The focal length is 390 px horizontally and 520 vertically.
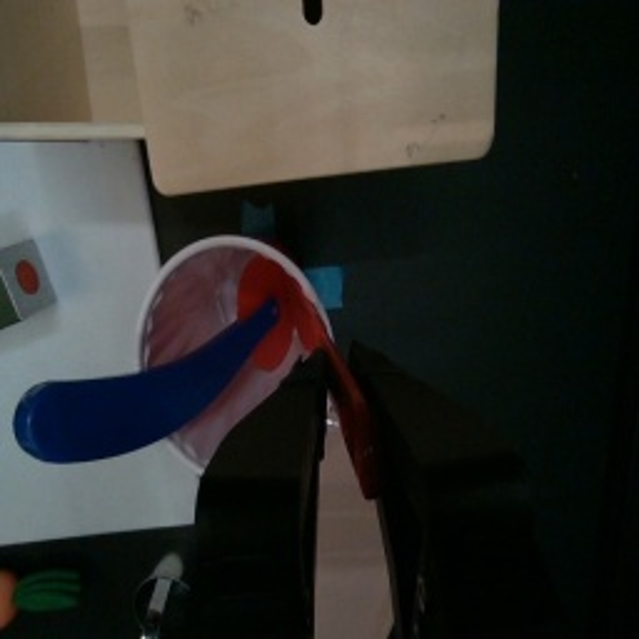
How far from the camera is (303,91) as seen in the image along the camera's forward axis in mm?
169

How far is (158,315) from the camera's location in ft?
0.679

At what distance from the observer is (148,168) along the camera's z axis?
0.288m

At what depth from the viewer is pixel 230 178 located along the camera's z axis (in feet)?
0.581

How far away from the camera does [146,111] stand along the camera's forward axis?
0.564 feet

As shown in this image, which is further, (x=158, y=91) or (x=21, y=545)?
(x=21, y=545)

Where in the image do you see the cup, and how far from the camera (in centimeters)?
(215, 313), 28.3 centimeters

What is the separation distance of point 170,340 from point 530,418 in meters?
0.297

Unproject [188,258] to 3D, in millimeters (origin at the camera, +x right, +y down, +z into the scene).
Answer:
(-64, -22, 186)

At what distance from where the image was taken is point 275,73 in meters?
0.167

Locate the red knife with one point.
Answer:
(353, 420)

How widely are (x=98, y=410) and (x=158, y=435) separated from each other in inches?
1.33

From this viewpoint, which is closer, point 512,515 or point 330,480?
point 512,515

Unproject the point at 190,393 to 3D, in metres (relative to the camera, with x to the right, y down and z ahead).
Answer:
(-0.070, 0.029, 0.209)

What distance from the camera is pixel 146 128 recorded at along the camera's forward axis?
0.569ft

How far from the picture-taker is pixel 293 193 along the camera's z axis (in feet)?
0.963

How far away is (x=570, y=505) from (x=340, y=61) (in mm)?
362

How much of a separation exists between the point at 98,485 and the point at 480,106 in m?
0.369

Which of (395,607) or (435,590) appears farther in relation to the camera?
(395,607)
